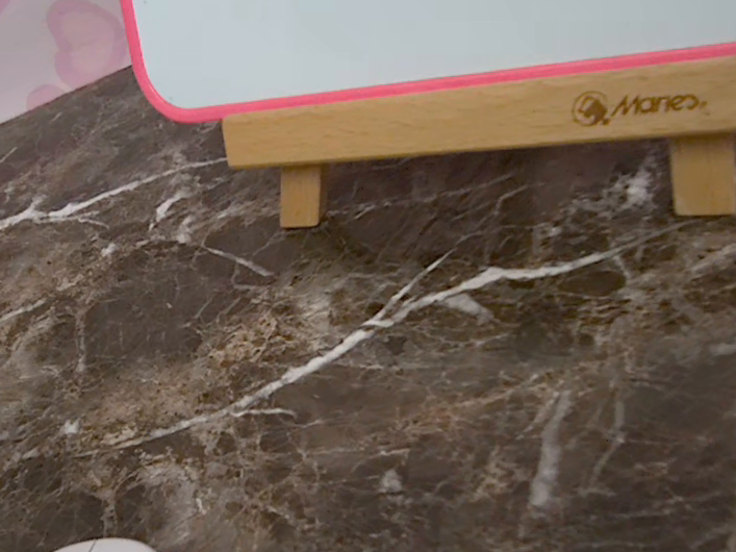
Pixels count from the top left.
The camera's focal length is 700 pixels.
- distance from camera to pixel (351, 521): 227 millimetres
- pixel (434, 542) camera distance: 218 millimetres
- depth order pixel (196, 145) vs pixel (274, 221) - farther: Pixel (196, 145)
